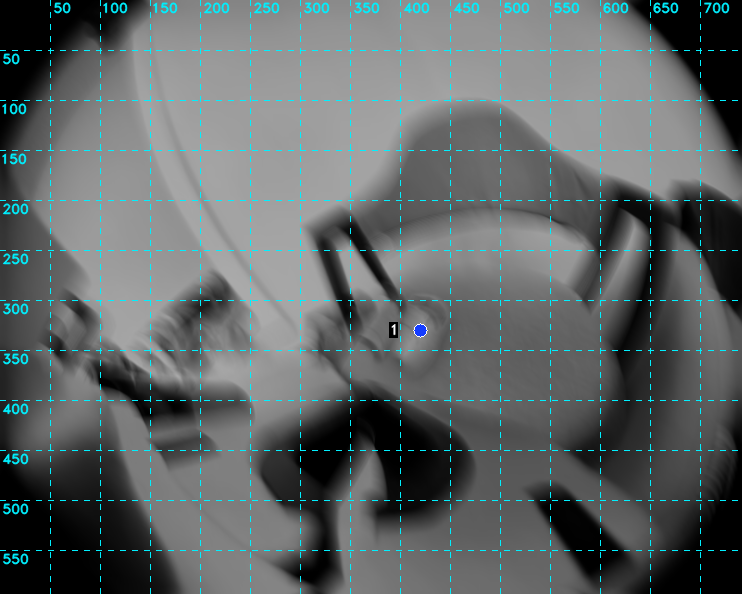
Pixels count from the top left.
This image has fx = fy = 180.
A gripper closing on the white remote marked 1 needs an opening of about 0.04 meters.
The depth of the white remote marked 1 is 0.25 meters.
